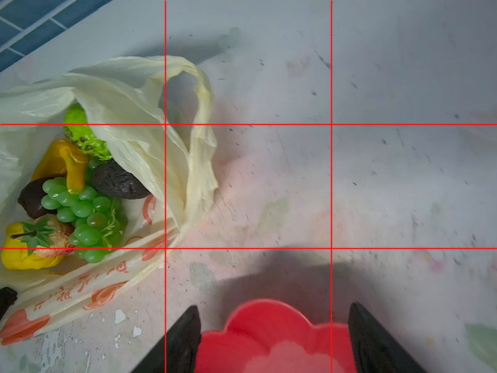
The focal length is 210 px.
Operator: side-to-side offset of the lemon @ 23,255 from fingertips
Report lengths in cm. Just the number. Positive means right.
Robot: -32
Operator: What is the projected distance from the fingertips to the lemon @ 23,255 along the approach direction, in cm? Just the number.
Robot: 14
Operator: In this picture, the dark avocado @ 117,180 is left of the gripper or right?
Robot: left
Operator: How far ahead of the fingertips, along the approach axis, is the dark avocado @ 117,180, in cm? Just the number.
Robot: 17
